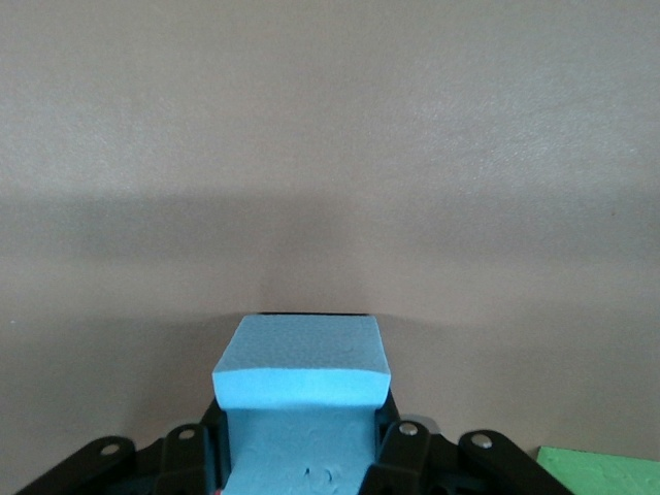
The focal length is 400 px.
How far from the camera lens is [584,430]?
195 millimetres

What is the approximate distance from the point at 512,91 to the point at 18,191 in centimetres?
22.6

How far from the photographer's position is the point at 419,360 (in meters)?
0.191

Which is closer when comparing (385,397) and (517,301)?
(385,397)

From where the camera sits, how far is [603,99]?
170 mm

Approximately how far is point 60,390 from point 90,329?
0.037 m

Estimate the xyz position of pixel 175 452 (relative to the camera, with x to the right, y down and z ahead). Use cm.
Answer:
(-4.2, 5.4, 10.5)

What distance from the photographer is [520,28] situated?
0.166m

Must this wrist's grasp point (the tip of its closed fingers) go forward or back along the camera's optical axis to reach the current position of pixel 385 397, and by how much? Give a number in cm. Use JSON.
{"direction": "back", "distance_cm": 3.3}

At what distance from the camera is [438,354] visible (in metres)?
0.190

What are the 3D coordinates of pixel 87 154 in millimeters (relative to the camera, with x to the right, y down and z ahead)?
(-110, -43, 178)

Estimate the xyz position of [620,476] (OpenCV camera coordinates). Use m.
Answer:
(0.133, 0.105, 0.182)

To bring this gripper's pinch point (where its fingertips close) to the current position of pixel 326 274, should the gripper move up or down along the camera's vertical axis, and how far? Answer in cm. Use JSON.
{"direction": "up", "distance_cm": 4.8}

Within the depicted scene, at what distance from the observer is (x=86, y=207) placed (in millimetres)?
182

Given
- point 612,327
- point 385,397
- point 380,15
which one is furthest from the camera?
point 612,327

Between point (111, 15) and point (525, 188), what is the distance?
194mm

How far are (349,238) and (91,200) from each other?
11.9cm

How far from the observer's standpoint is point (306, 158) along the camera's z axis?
0.579 ft

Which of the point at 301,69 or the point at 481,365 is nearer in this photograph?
the point at 301,69

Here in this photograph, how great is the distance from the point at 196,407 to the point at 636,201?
0.228 meters

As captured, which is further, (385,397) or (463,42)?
(463,42)

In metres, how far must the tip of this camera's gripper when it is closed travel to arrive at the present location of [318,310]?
0.039

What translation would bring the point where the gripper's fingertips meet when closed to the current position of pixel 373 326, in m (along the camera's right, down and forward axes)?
(0.028, -0.027, 0.003)

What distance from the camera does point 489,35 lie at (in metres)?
0.167

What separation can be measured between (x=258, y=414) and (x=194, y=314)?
0.080m

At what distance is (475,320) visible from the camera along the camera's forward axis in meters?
0.187

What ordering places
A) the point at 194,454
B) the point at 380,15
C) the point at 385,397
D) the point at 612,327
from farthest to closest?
1. the point at 612,327
2. the point at 380,15
3. the point at 385,397
4. the point at 194,454
